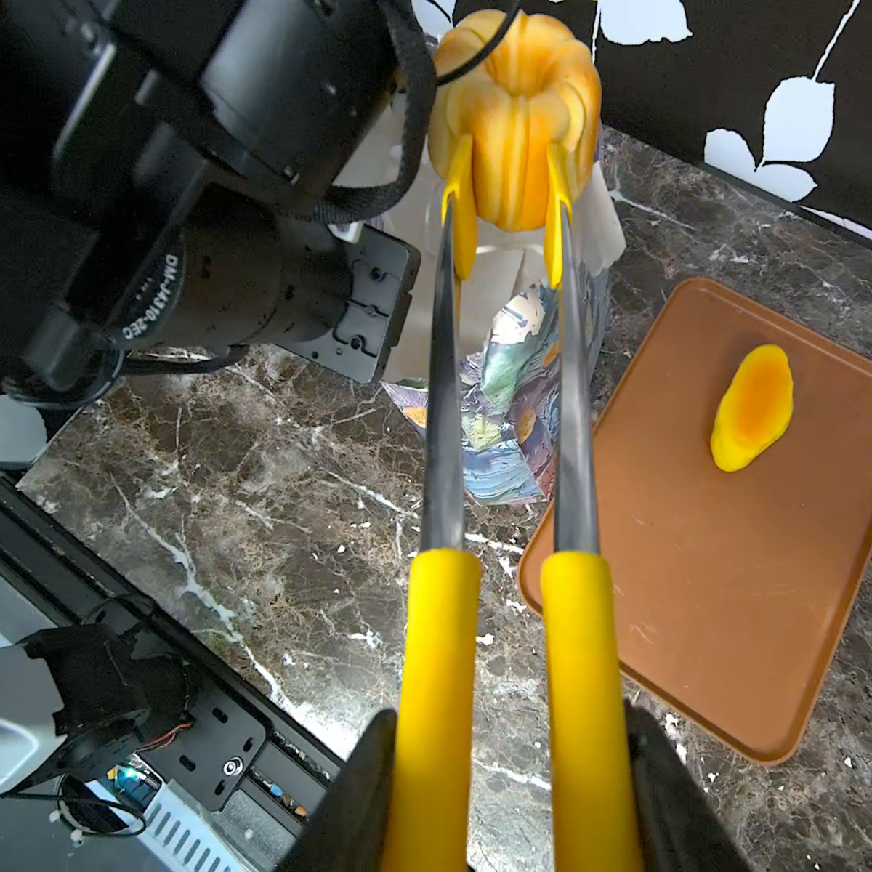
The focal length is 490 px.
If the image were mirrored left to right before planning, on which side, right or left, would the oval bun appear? left
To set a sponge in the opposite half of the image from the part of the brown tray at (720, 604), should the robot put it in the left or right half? left
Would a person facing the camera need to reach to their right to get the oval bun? no
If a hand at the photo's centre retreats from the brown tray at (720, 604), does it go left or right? left
